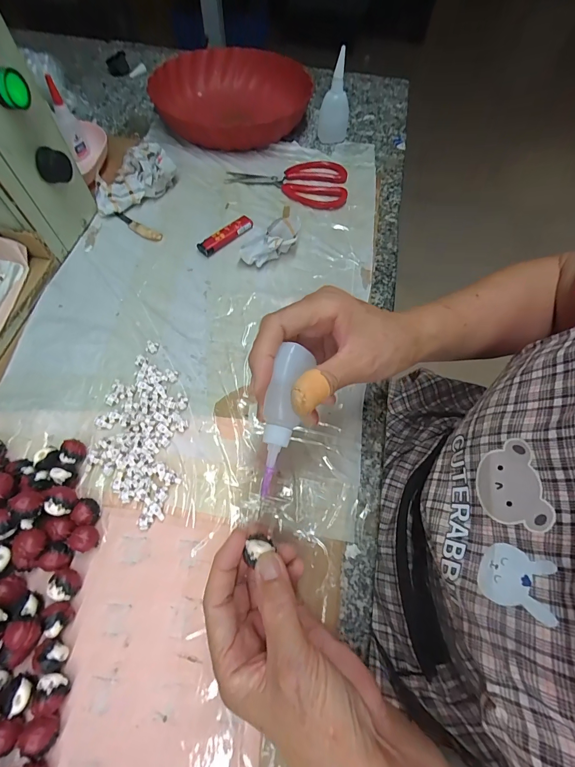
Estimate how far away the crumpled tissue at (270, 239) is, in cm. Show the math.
Edges: (245, 263), (299, 220)
Actual span across the view ~ 8.0 cm
Span in pixels = sqrt((299 - 245)**2 + (263 - 220)**2) = 69 px
Focal length ~ 340 px
Distance from the camera = focal length * actual span / span in pixels = 340 * 8.0 / 69 = 39.4 cm
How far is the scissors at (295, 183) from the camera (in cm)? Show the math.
Edges: (228, 180), (347, 180)
Actual span across the view ~ 16.5 cm
Span in pixels = 347 - 228 = 119 px
Distance from the camera = focal length * actual span / span in pixels = 340 * 16.5 / 119 = 47.1 cm
